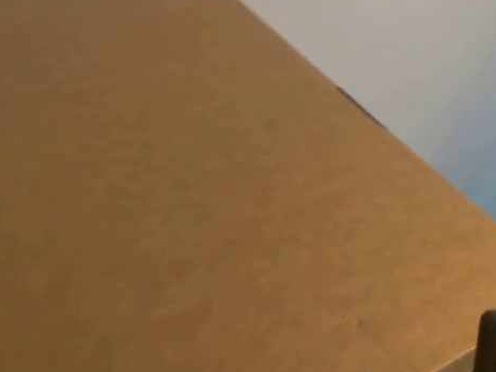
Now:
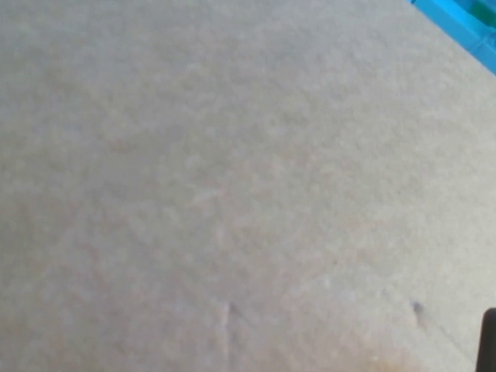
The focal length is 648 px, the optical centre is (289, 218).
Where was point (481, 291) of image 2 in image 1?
out of view
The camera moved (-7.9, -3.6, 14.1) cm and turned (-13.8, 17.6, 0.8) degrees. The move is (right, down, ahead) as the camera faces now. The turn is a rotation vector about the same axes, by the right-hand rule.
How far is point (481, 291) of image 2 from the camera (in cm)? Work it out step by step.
Match in image 1: out of view, so can't triangulate
Depth by eye ≈ 31.8 cm
